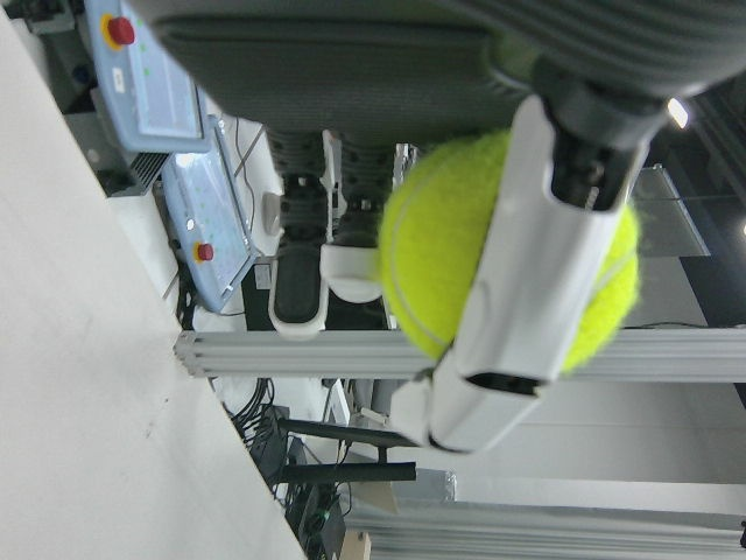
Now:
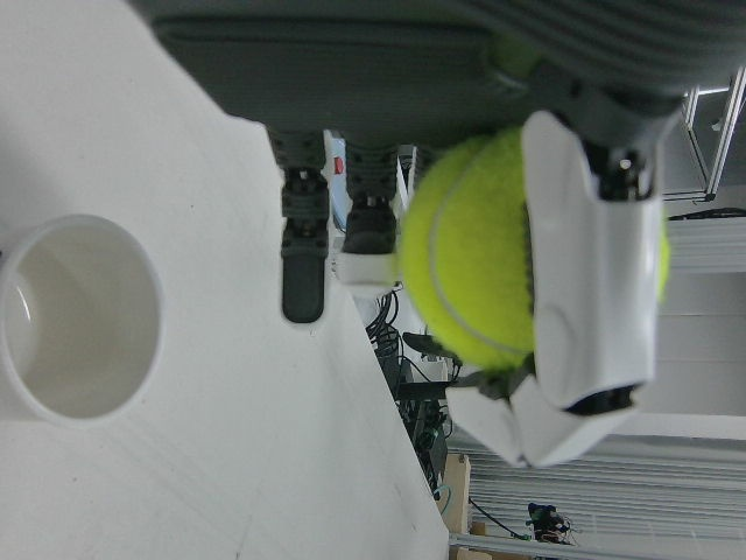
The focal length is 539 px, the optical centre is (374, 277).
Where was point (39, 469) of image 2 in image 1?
out of view
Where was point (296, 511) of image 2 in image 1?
out of view
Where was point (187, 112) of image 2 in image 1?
[54, 178]
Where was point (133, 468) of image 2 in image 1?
out of view
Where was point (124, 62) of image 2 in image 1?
out of view
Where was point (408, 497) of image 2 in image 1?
out of view
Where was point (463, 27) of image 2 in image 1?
on the gripper
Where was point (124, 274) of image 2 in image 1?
out of view
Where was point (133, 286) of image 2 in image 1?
out of view
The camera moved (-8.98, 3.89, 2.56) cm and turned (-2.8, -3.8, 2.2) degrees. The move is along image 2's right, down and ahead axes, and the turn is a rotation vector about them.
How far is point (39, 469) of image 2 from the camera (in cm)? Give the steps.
Match in image 1: out of view, so can't triangulate
Depth ≈ 31.1 cm
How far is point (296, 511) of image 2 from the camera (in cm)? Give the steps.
Match in image 1: out of view, so can't triangulate
Depth ≈ 63.0 cm
